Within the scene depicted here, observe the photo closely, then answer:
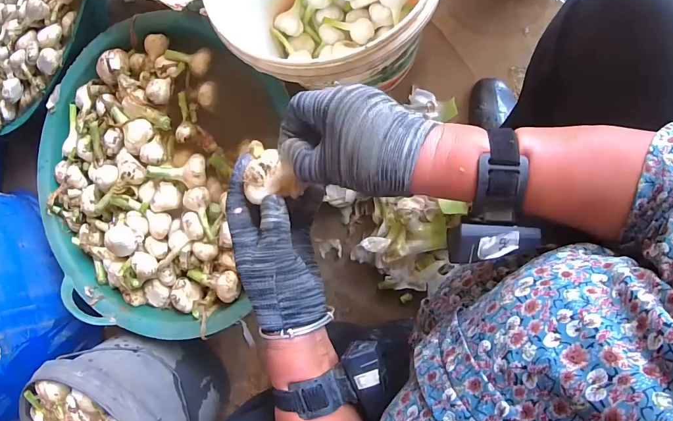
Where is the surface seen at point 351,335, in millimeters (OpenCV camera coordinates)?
(24, 224, 703)

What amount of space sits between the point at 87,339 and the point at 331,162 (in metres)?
0.82

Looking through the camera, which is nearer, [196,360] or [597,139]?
[597,139]

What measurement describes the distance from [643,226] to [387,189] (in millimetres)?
192

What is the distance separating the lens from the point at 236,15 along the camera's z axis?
20.75 inches

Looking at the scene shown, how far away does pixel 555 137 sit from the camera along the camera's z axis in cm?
25.5

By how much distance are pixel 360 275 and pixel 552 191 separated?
1.665 ft

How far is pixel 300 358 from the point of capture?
330mm

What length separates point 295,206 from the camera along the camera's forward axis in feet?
1.27

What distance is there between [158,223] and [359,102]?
1.522ft

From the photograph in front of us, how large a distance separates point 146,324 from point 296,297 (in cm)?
43.8

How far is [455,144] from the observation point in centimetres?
27.1

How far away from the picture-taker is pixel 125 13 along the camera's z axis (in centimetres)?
76.7

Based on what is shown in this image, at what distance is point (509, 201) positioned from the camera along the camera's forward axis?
0.26 meters

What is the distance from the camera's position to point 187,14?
0.56 metres

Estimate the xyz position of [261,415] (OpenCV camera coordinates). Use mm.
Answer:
(-88, 234, 412)

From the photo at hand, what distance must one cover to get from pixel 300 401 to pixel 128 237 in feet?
1.39

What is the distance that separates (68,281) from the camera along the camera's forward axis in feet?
2.06

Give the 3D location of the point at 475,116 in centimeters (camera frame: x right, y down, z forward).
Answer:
(23.4, -15.6, 64.1)
